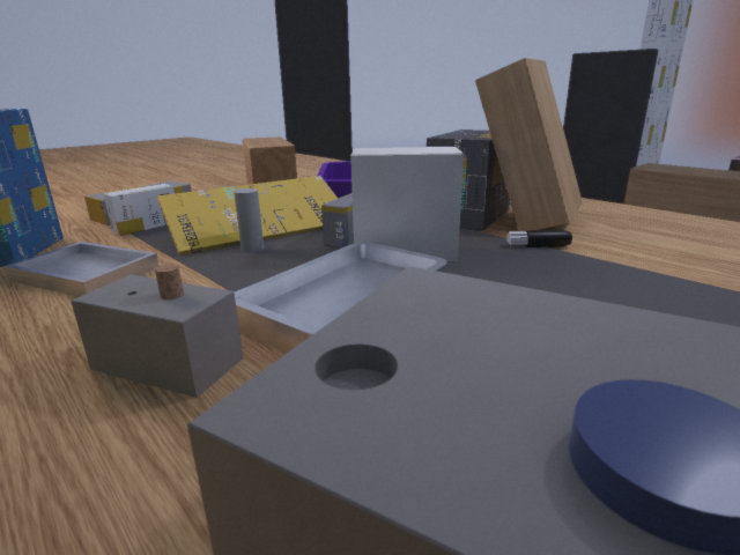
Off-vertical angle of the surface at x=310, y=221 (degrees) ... 63
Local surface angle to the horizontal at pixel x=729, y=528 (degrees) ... 90
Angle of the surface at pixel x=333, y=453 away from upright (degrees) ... 90
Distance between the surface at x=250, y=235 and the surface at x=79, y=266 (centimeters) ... 13.4
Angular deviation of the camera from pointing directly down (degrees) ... 68
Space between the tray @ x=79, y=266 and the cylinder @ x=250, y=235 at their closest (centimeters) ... 6.8
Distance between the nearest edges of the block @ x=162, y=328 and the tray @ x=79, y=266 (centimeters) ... 8.5
